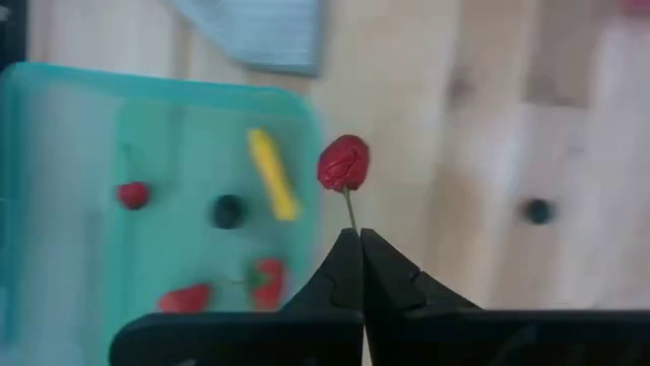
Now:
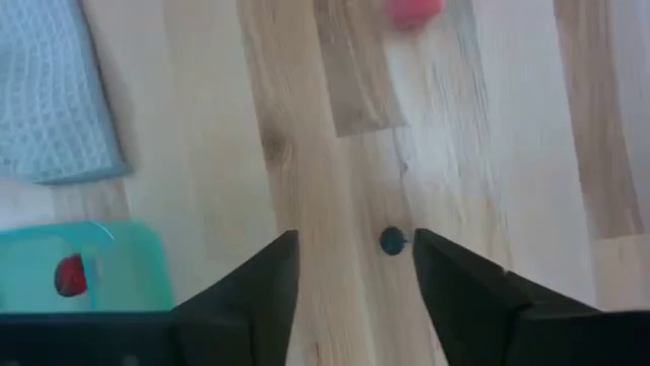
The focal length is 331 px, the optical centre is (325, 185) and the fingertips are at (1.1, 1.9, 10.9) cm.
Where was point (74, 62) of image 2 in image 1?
out of view
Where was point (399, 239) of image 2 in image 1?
[549, 212]
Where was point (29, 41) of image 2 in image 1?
out of view
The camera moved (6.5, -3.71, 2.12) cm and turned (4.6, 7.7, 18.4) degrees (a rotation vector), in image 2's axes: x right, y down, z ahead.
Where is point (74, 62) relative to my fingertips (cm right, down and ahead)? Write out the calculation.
Same point in image 1: out of view, so can't triangulate
Estimated depth ~ 18.7 cm
Right of the camera ~ -14.4 cm
Down from the camera ~ -7.0 cm
From the fingertips = (right, down, depth) - fingertips = (-14.4, -7.0, 18.7) - (1.1, 1.9, 10.9) = (-15.5, -8.9, 7.8) cm
Is that point where the fingertips would close? no
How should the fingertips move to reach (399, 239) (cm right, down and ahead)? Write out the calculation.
Same point in image 1: (549, 212)
Lens distortion: small
Without the rotation = (549, 212) rotated by (-4.6, -7.7, -18.4) degrees = (491, 175)
Disparity in x = 491 - 399 = 92 px
Pixels from centre = 491 - 325 = 166 px
Depth = (focal length * move right - pixels from centre * move ahead) / disparity = (331 * 6.5 - 166 * 2.12) / 92 = (2151.5 - 351.92) / 92 = 1799.58 / 92 = 19.6 cm
Right of the camera = (x - centre x) * depth / focal length = (399 - 325) * 19.6 / 331 = 4.4 cm
Down from the camera = (y - centre y) * depth / focal length = (239 - 185) * 19.6 / 331 = 3.2 cm
From the fingertips = (right, down, depth) - fingertips = (4.4, 3.2, 19.6) - (1.1, 1.9, 10.9) = (3.3, 1.3, 8.7) cm
Is that point where the fingertips would close? no
